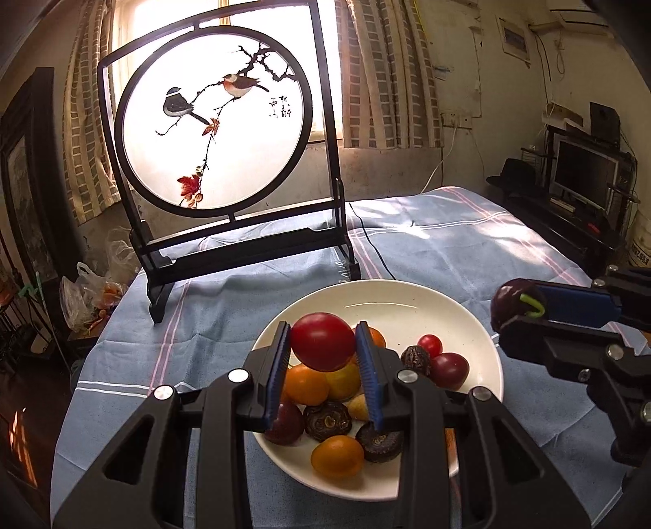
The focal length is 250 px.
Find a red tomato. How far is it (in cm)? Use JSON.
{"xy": [430, 342], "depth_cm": 22.7}
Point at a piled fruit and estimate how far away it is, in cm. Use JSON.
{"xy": [326, 379], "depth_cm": 20.1}
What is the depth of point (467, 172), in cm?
104.5
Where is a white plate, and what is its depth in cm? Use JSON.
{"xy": [405, 311], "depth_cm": 29.7}
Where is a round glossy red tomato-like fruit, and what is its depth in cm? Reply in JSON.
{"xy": [322, 340], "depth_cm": 10.8}
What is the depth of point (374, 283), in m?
0.32
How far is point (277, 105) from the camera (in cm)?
30.0
